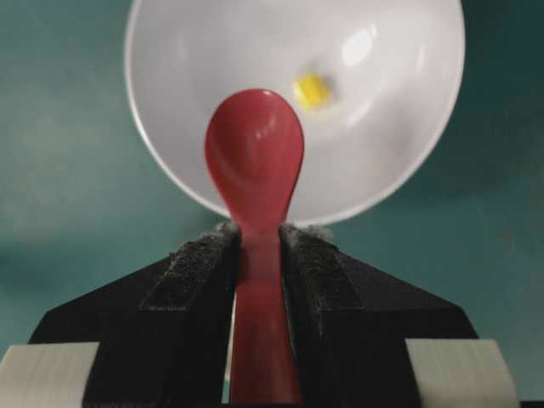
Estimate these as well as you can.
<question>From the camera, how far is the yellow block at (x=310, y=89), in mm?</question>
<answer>285</answer>
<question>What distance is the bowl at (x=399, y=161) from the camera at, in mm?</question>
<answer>238</answer>
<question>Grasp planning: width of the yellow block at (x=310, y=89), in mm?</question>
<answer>17</answer>
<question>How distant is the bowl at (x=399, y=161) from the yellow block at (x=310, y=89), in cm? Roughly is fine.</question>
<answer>7</answer>
